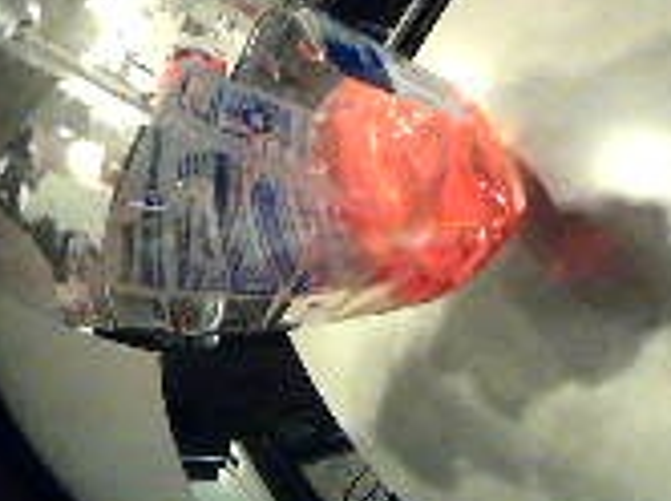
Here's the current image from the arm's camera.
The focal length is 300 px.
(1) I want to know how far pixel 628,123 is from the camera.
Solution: 8.8 cm
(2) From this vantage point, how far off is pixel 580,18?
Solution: 10.1 cm
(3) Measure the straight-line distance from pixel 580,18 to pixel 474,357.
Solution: 21.3 cm
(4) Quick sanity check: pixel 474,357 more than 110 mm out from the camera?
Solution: yes
